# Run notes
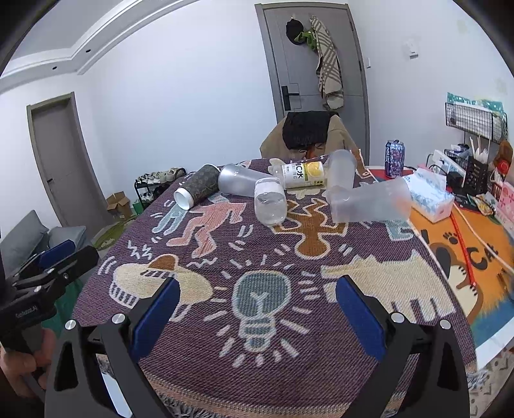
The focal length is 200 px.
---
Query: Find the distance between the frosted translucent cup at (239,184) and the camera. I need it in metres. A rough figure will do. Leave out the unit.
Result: 0.49
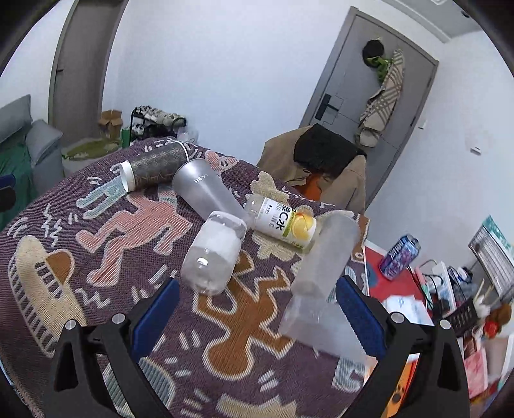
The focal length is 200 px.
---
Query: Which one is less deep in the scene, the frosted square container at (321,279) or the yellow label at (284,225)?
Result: frosted square container
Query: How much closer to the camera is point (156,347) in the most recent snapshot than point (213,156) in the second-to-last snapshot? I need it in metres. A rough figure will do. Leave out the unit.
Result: 1.75
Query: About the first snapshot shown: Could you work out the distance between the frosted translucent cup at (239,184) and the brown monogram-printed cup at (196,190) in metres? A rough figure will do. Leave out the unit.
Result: 0.12
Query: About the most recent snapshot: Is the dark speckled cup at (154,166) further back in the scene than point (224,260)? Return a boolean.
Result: true
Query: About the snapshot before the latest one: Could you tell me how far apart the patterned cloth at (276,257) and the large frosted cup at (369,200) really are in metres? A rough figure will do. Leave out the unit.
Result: 0.20
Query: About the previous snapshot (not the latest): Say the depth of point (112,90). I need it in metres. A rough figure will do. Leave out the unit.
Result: 1.50
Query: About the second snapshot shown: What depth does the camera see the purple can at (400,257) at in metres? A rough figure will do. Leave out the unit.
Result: 0.36
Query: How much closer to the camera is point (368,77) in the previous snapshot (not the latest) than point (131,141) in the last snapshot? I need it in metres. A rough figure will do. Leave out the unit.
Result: 0.53
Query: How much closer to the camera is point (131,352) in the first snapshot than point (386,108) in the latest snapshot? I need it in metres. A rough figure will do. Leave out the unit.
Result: 1.01
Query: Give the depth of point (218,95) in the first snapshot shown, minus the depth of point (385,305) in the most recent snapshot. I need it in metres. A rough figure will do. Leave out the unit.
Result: 1.29
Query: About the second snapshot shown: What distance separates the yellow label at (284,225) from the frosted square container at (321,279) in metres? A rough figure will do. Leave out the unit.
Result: 0.12
